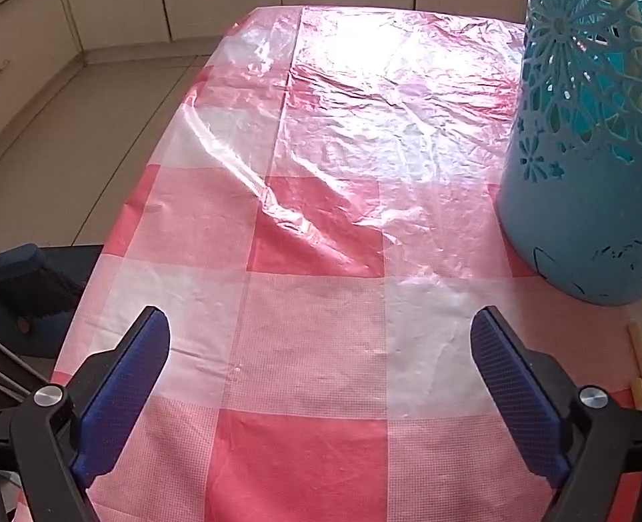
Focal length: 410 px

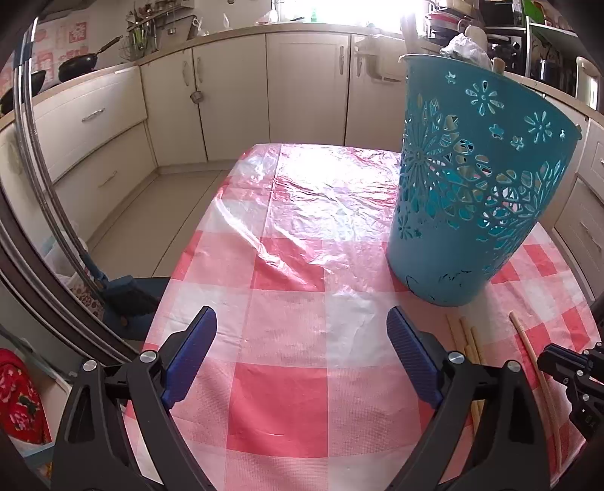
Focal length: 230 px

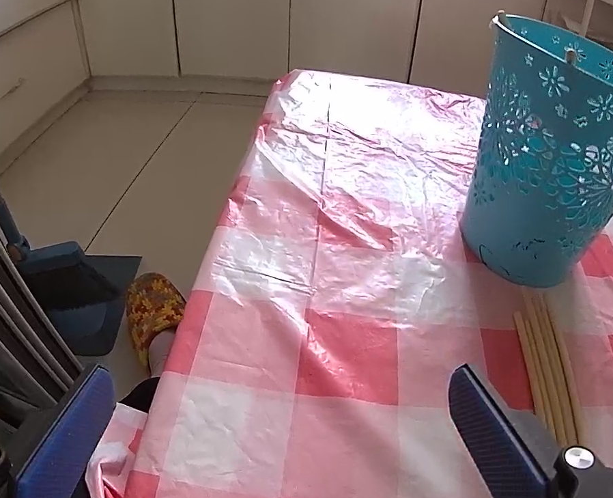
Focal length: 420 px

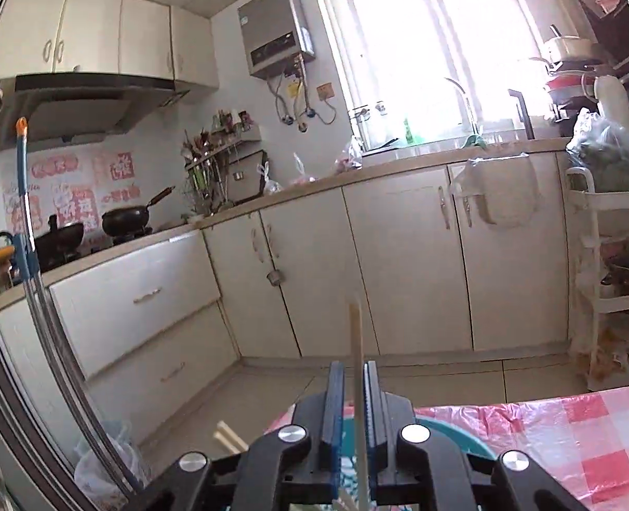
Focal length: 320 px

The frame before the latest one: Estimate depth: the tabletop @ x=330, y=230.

About 29.2 centimetres.

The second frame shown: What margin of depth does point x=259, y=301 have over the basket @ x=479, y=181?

Point x=259, y=301 sits 7.2 centimetres further back.

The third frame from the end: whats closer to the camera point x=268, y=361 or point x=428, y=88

Looks like point x=428, y=88.

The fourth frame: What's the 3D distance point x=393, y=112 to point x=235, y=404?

157.3 centimetres or so.

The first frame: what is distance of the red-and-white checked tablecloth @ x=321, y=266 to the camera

Roughly 16.2 centimetres.

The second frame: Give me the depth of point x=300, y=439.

Close to 9.0 centimetres.

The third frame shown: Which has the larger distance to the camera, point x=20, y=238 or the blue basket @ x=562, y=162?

Point x=20, y=238 is deeper.

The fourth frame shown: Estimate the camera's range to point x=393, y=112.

Approximately 149.4 centimetres.

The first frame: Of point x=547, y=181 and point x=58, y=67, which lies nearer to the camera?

Point x=547, y=181 is nearer the lens.

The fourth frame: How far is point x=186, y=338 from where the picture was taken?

126.8 centimetres.

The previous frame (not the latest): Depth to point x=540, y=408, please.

It's 20.2 centimetres away.

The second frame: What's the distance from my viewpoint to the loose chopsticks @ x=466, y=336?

Estimated at 12.9 centimetres.

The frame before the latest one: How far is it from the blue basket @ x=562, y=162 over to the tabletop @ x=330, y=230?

About 16.1 centimetres, straight-line.

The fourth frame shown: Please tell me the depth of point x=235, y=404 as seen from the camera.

122.7 centimetres or so.

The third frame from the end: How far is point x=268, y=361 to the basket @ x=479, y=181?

Looks like 15.1 centimetres.

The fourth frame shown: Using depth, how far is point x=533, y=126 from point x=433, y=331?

The distance is about 109.9 centimetres.

